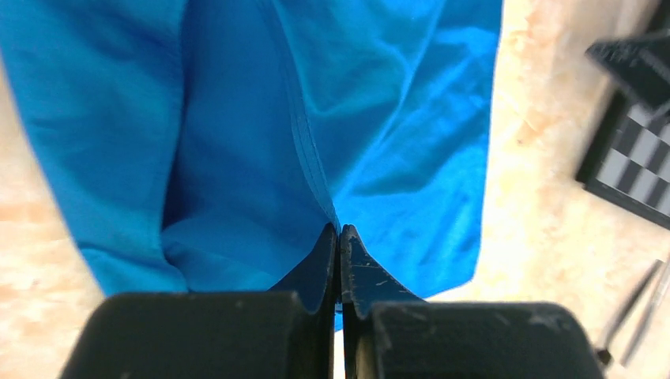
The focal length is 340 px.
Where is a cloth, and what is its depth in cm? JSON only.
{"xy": [240, 121], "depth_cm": 22.3}
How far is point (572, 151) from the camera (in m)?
0.37
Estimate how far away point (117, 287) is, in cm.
22.4
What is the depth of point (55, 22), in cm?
18.1
